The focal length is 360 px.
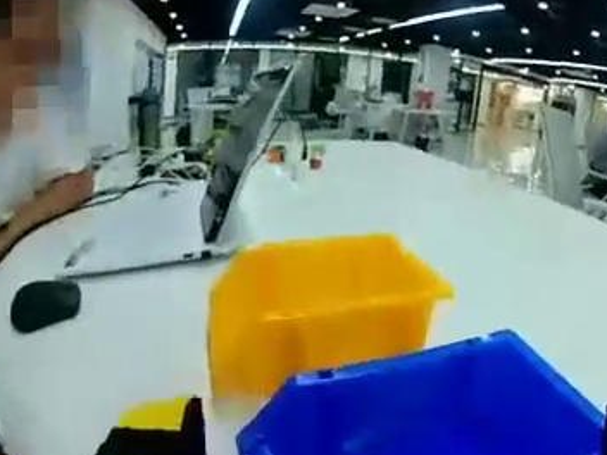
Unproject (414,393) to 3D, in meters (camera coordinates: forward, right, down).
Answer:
(0.183, 0.058, 0.095)

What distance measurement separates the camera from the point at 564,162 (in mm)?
914

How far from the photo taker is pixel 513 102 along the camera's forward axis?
13.675 feet

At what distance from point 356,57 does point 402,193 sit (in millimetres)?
4844

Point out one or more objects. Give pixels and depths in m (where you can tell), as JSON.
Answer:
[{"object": "open laptop", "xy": [237, 164], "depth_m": 0.476}, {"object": "black mouse", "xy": [43, 302]}]

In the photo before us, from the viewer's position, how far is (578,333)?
0.287 metres

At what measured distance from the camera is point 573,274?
402 millimetres

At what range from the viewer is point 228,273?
31.6 centimetres

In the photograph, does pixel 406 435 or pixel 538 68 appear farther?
pixel 538 68

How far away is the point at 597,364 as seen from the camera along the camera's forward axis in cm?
24.0

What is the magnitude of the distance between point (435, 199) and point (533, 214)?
0.216 metres

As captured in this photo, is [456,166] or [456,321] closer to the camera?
[456,321]

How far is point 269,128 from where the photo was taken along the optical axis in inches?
16.63

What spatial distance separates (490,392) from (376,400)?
0.237 ft

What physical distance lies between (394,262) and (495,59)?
212.29 inches

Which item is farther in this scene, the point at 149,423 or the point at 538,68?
the point at 538,68

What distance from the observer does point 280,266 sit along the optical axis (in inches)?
12.67

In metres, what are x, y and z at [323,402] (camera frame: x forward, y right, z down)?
(0.174, 0.006, 0.090)
